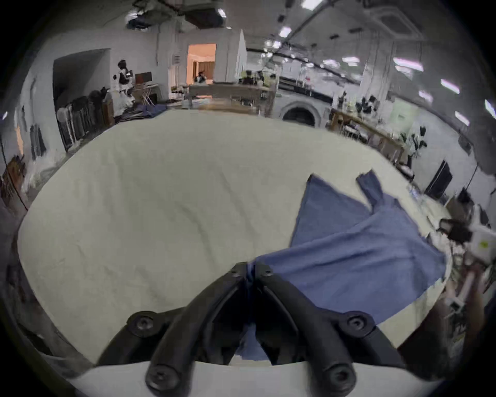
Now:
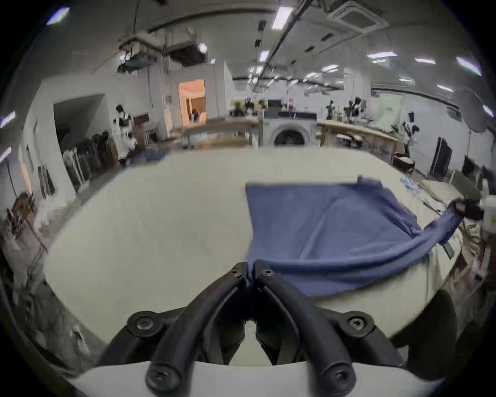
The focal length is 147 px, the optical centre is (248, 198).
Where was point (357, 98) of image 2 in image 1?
[372, 97]
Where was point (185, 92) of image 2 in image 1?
[193, 55]
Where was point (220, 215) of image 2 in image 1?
[222, 185]
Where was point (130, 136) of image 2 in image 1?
[129, 94]
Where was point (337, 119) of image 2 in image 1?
[347, 112]
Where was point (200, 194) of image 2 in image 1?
[198, 156]
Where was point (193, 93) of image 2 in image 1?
[202, 57]
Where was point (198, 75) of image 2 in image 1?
[211, 39]
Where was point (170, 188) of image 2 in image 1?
[161, 144]
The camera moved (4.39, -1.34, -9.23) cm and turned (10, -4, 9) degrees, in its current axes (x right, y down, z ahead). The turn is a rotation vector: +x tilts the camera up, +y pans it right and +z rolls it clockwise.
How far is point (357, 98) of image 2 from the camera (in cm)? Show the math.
Match in image 1: (372, 97)
Lens distortion: too large to triangulate
Estimated depth ≈ 276.3 cm
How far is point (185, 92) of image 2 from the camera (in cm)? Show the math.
Match in image 1: (193, 55)
Lens distortion: too large to triangulate
Estimated depth ≈ 474.8 cm
